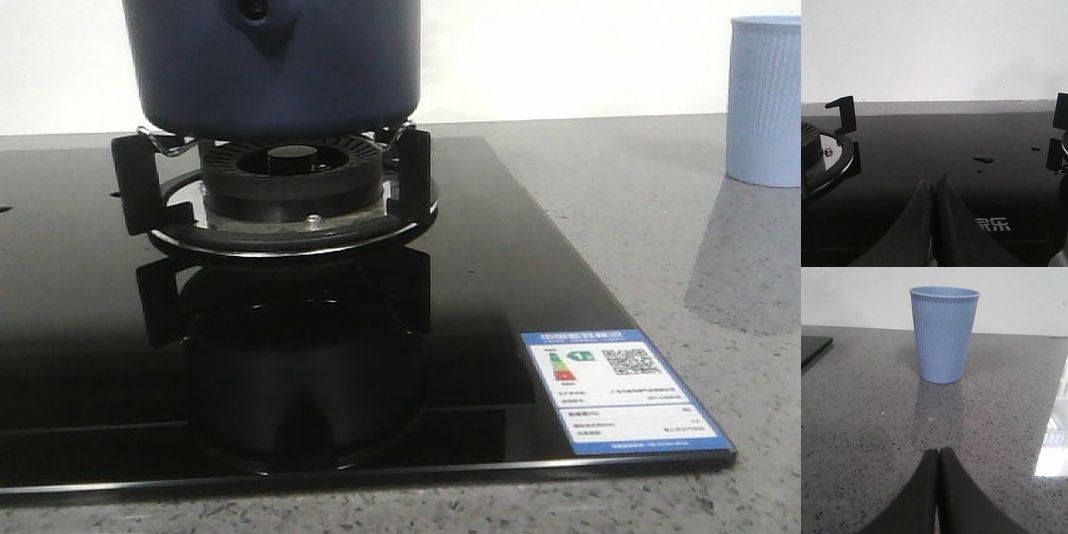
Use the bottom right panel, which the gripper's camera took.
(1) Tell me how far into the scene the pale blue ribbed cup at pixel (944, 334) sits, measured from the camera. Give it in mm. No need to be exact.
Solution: It's 297 mm away.
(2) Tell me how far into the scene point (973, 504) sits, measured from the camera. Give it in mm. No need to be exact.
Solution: It's 74 mm away.
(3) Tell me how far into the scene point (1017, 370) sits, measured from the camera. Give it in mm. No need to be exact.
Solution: It's 391 mm away.
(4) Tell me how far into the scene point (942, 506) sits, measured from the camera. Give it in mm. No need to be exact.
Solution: It's 97 mm away.
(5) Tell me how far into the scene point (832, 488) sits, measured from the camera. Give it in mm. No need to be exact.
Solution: It's 191 mm away.
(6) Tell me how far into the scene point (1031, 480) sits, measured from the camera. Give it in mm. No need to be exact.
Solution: It's 205 mm away.
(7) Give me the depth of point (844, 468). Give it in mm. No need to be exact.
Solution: It's roughly 208 mm from the lens.
